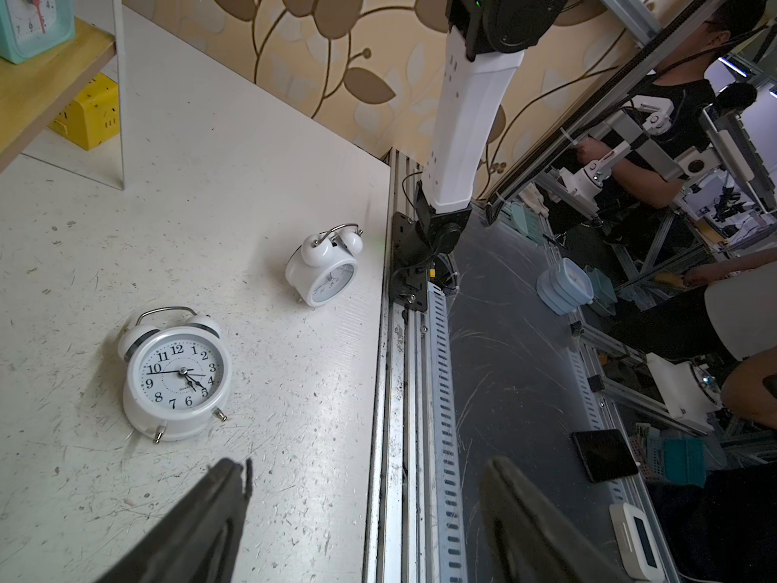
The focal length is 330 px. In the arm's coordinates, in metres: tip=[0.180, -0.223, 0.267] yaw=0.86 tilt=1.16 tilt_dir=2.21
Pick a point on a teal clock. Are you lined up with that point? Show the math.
Teal clock: at (21, 27)
Spot straight below the gripper: (226, 524)
Gap right in the picture: about -0.210 m
Gap up in the picture: about 0.233 m
Picture right, in the arm's axes = (cos(yaw), sin(yaw)) = (cos(0.86), sin(0.86)) = (0.652, 0.758)
Picture up, in the arm's axes = (-sin(yaw), cos(yaw)) = (-0.758, 0.652)
Move = gap right * picture right + gap up * picture up = -0.210 * (0.652, 0.758) + 0.233 * (-0.758, 0.652) = (-0.314, -0.007) m
Target = tip + move = (0.180, -0.223) + (-0.314, -0.007) = (-0.134, -0.230) m
Distance to move = sqrt((-0.314)^2 + (-0.007)^2) = 0.314 m
Lined up (within 0.02 m)? 0.314 >= 0.02, so no
